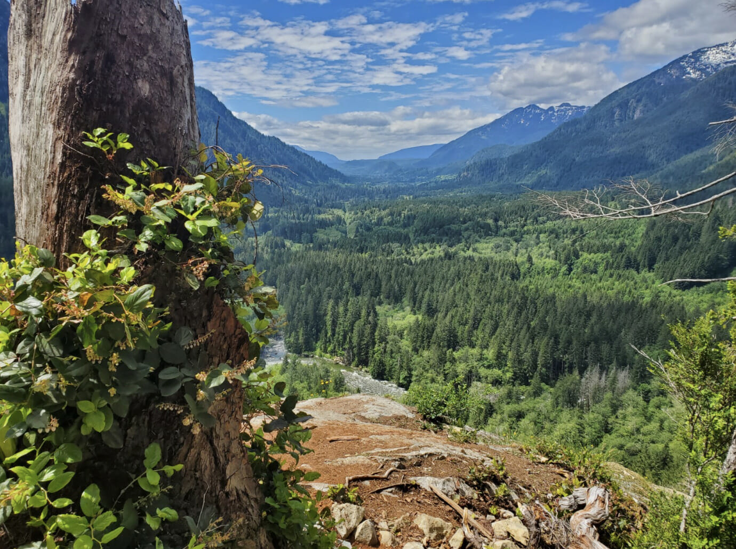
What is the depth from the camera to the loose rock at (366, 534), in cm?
473.4
